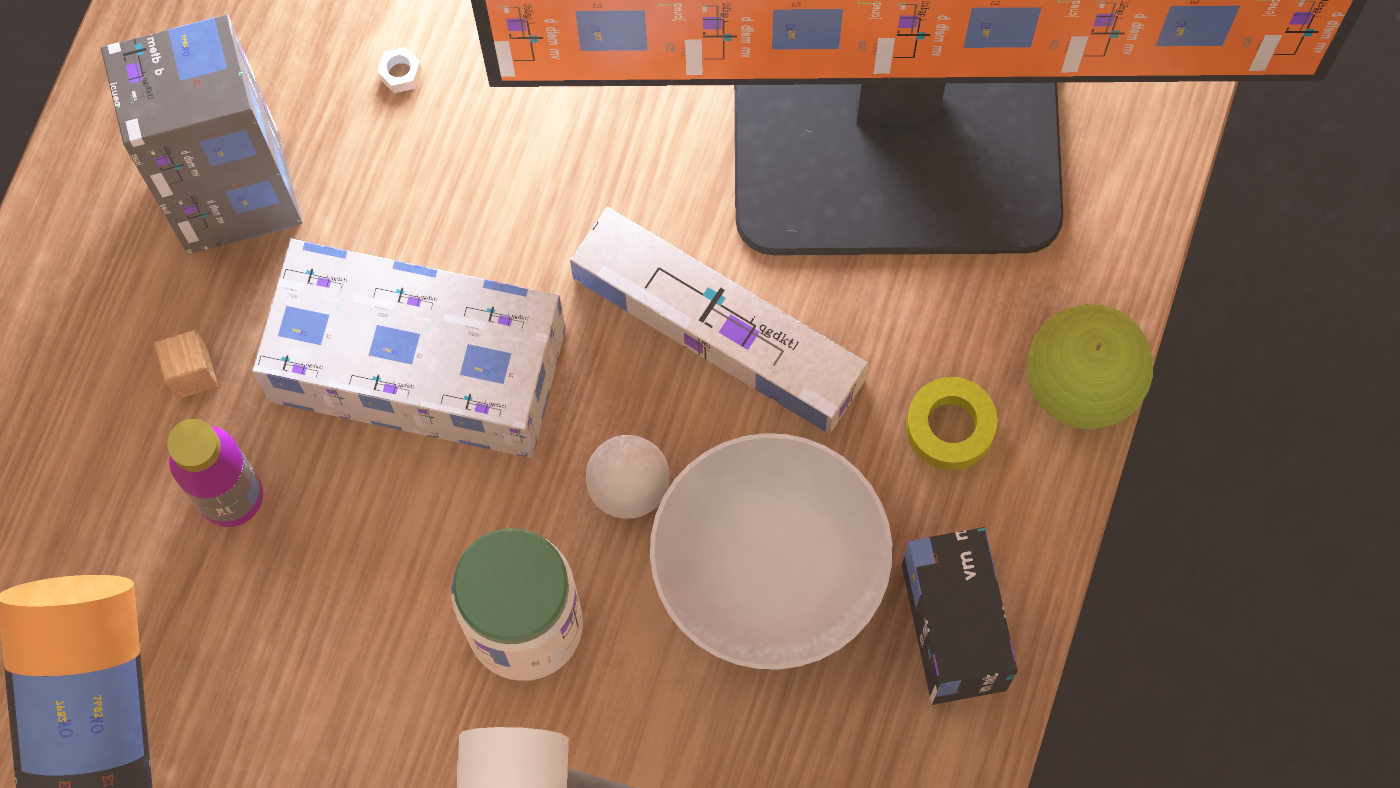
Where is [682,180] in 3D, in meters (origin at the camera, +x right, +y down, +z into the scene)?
(-0.012, -0.145, 1.735)

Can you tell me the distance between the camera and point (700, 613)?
1.628 metres

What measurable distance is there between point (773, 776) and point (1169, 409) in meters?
1.058

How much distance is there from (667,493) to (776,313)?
141 mm

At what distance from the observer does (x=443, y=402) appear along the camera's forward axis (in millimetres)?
1619

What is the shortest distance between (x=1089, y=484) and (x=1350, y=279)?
1.028 metres

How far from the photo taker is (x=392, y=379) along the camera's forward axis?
1.624m

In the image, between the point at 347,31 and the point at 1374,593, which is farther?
the point at 1374,593

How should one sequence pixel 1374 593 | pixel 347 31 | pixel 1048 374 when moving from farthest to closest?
pixel 1374 593 → pixel 347 31 → pixel 1048 374

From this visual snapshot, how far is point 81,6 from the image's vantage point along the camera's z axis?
8.863 feet

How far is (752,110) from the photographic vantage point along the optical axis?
1739 mm

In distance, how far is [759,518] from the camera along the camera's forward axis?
1661 millimetres

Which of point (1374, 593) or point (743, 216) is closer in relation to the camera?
point (743, 216)

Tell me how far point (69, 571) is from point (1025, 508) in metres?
0.622

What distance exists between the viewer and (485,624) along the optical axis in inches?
59.99

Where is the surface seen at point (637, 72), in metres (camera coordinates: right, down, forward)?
(-0.040, -0.204, 1.627)

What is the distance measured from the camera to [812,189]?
1.721m

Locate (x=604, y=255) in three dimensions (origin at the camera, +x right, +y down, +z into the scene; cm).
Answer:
(-6.3, -9.1, 167.9)

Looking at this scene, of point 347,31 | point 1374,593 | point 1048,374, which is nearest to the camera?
point 1048,374

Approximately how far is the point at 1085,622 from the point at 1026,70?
3.230ft

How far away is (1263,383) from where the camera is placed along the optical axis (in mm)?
2566

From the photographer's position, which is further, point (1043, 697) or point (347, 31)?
point (347, 31)

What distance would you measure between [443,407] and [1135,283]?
46.9 cm
